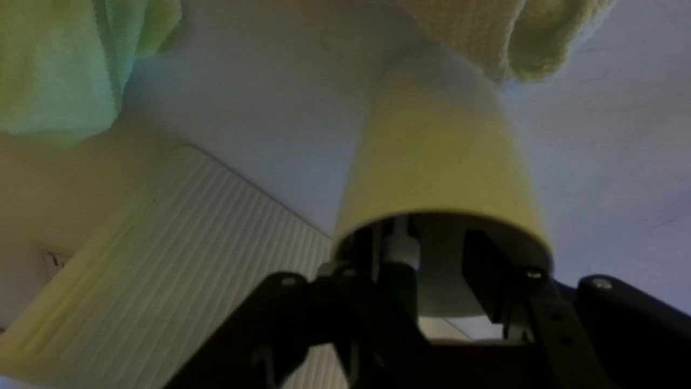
[request] In this picture, how far from the camera is the cup located at (x=440, y=153), in inches?
[reply] 5.1 inches
[request] In this picture, how far from the camera is the marker located at (x=400, y=265), in inches?
[reply] 5.2 inches
[request] In this picture, how far from the camera is the surface at (x=105, y=38), in inches?
[reply] 7.2 inches
[request] In this picture, how far from the camera is the surface at (x=560, y=366), in inches?
[reply] 3.0 inches
[request] In this picture, how far from the camera is the surface at (x=537, y=104), in inches?
[reply] 8.3 inches
[request] In this picture, how far from the camera is the surface at (x=655, y=156), in inches?
[reply] 8.7 inches
[request] The surface at (x=96, y=172) vs the surface at (x=591, y=87): is the first one nearer the camera? Write 1 for yes and 0 for no.
[reply] 0
[request] Depth to the surface at (x=358, y=109), please. Give it in inches.
[reply] 9.0 inches
